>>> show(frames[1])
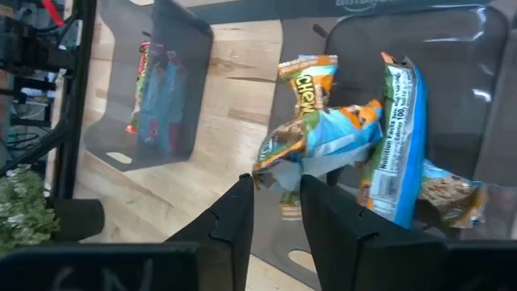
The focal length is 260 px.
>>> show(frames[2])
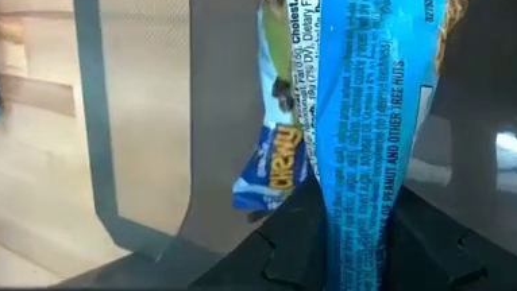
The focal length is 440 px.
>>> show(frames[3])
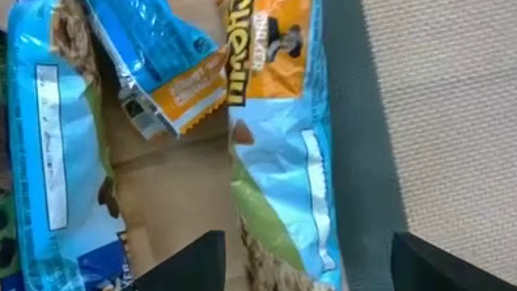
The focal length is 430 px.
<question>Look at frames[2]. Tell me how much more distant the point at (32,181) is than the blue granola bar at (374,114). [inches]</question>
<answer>11.8 inches</answer>
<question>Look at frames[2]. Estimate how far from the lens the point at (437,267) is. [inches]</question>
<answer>2.5 inches</answer>
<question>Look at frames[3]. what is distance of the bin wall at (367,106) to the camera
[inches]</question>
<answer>5.7 inches</answer>
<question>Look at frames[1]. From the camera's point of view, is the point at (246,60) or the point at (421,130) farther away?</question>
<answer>the point at (246,60)</answer>
